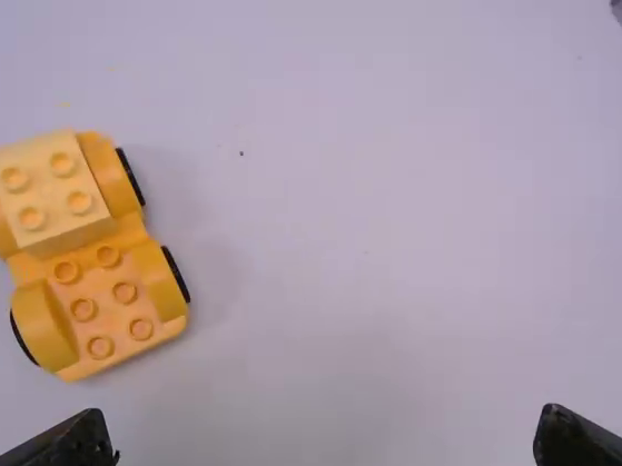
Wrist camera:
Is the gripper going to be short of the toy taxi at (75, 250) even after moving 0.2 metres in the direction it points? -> no
